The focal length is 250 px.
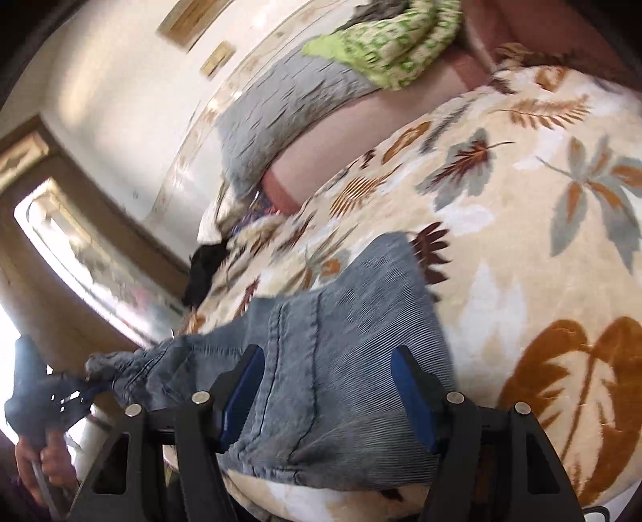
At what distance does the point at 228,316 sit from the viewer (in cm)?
51.3

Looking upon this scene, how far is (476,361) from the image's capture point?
0.115 meters

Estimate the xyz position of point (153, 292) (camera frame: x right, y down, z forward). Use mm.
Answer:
(-973, 48, 1155)

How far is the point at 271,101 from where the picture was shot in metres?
0.594

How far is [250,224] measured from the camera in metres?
0.840

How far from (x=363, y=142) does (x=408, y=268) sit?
0.564 m

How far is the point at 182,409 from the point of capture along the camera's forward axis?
6.6cm

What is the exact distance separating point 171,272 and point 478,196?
1530 millimetres

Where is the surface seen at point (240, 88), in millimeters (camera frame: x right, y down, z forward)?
(-346, -798, 727)

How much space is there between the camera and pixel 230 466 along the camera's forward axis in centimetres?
16.9

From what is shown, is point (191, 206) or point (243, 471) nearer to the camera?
point (243, 471)

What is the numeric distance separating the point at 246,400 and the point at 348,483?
0.270 feet

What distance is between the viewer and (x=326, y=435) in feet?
0.402

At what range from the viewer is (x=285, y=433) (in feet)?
0.504

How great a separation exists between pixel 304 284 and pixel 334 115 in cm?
51.9

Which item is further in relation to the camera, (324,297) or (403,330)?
(324,297)

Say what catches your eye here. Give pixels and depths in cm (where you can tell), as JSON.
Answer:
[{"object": "leaf-patterned blanket", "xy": [521, 249], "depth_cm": 13.0}, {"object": "wooden door", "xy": [80, 257]}]

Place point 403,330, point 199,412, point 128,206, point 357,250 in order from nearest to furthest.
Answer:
point 199,412 → point 403,330 → point 357,250 → point 128,206
